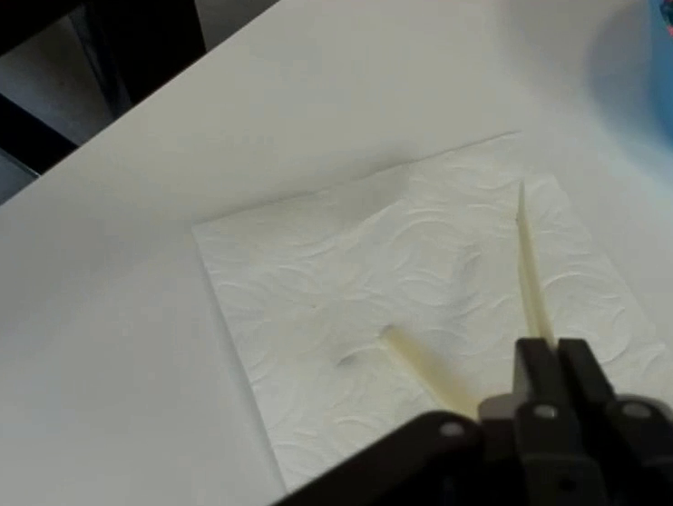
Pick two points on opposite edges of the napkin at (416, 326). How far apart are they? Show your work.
Physical size ≈ 18.0 cm
Edges: (245, 375), (616, 270)
Size in the image = sqrt((616 - 245)^2 + (375 - 270)^2) = 386 px
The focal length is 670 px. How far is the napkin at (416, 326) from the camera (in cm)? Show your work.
Distance = focal length * physical size / size in the image = 670 * 18.0 / 386 = 31.2 cm
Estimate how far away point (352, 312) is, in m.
0.298
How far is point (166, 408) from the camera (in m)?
0.271
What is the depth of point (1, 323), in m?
0.281
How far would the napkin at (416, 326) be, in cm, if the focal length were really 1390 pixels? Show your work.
Distance = focal length * physical size / size in the image = 1390 * 18.0 / 386 = 64.8 cm
